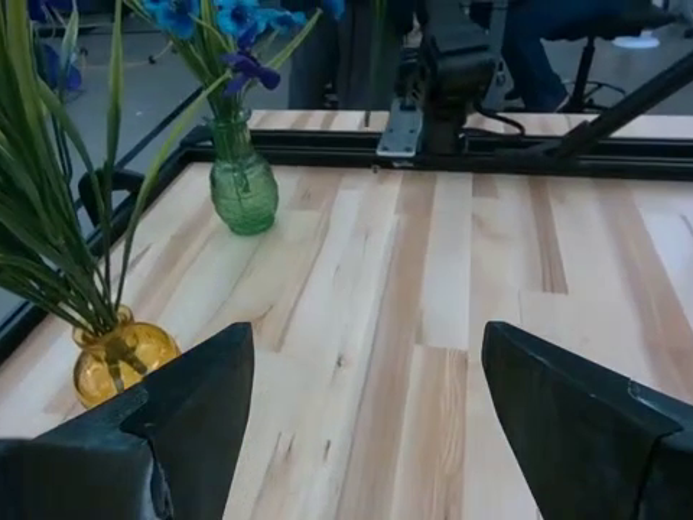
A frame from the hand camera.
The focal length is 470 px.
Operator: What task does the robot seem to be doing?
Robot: The robot seems to be arranging flowers in vases on a table.
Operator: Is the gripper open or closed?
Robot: Wide open
Operator: I'd like the distance from the camera to pixel (x=296, y=301). In centimeters, please. Just the number.
Robot: 44.9
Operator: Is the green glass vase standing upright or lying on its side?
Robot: Standing upright
Operator: the depth at the yellow vase seen at (x=123, y=358) (centimeters)? Just the number.
Robot: 26.9
